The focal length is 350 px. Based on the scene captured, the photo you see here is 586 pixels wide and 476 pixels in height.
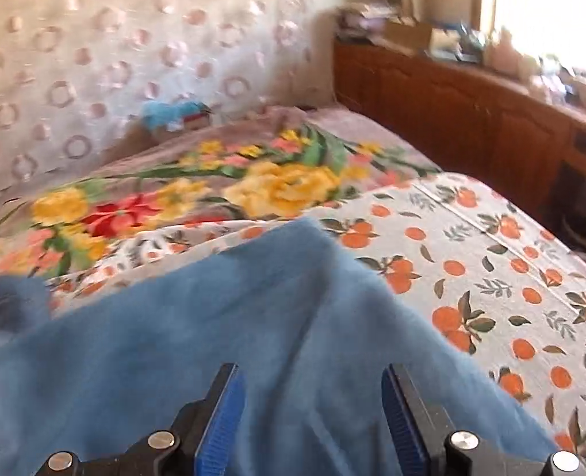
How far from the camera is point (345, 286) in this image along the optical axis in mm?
228

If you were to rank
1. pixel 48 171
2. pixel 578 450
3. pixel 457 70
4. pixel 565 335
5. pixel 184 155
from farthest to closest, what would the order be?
1. pixel 48 171
2. pixel 457 70
3. pixel 184 155
4. pixel 565 335
5. pixel 578 450

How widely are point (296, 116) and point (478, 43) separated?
105.6 centimetres

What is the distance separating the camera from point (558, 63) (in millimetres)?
1111

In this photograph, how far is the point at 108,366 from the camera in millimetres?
170

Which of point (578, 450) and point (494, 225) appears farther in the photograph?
point (494, 225)

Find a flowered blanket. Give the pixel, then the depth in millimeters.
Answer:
[206,188], 954 millimeters

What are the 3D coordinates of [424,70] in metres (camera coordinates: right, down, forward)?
(0.596, -0.809, 1.468)

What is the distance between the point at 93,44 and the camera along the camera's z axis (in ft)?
4.46

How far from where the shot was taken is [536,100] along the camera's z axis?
3.353ft

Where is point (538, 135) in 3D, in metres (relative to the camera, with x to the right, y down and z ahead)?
(0.906, -0.425, 1.068)

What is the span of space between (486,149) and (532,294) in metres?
1.29

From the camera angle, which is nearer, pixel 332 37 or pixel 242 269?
pixel 242 269

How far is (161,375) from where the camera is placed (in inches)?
6.91

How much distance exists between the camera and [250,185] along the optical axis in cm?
95.2

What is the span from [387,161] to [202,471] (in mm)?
1081

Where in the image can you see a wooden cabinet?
[522,130]

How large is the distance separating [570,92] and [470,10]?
2.413ft

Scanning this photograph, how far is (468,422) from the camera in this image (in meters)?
0.15
